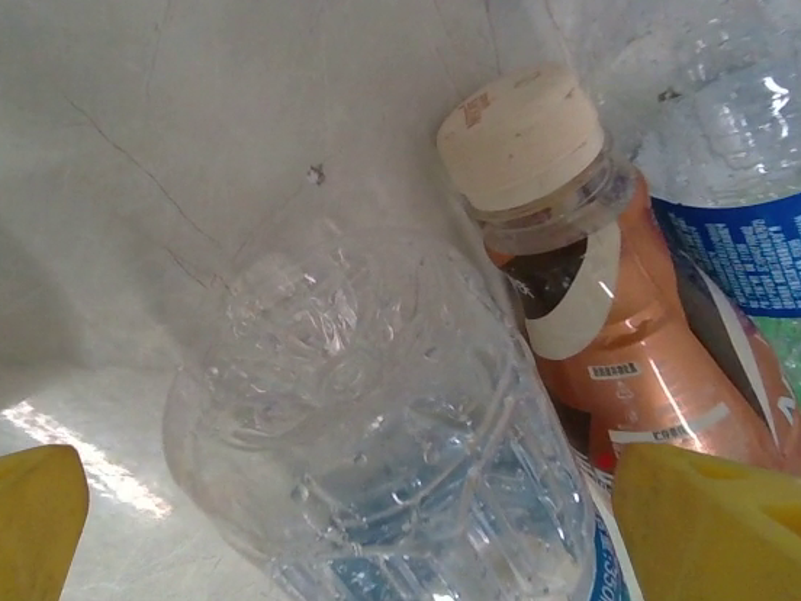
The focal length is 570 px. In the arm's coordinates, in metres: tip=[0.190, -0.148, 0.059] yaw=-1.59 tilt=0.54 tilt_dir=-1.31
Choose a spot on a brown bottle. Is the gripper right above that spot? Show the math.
Brown bottle: at (613, 331)
Where the gripper would land: (251, 366)
Gap right in the image ≈ 0.068 m
Gap up in the image ≈ 0.009 m
Image right, in the arm's axes = (cos(yaw), sin(yaw)) = (cos(-1.59), sin(-1.59)) = (-0.019, -1.000)
Image up, in the arm's axes = (-sin(yaw), cos(yaw)) = (1.000, -0.019)
Move = gap right × image right + gap up × image up = 0.068 × (-0.019, -1.000) + 0.009 × (1.000, -0.019) = (0.008, -0.068) m
Goal = tip + move = (0.190, -0.148) + (0.008, -0.068) = (0.198, -0.216) m
Length of the move = √(0.008² + (-0.068)²) = 0.068 m
Lined up (within 0.02 m)? 0.068 ≥ 0.02, so no
